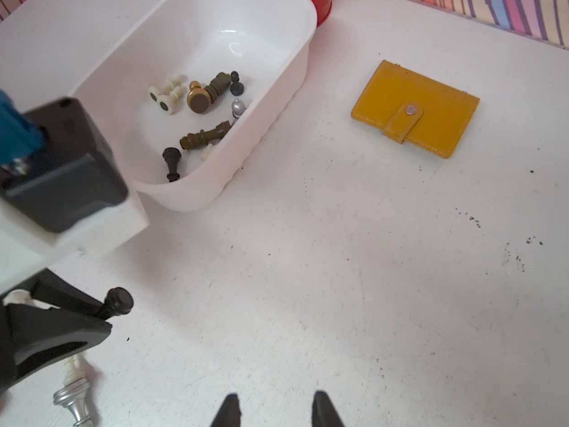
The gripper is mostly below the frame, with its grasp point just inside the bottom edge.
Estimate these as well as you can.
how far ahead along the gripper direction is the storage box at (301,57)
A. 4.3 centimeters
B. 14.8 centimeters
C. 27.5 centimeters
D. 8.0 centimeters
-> C.
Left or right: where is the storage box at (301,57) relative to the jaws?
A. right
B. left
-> A.
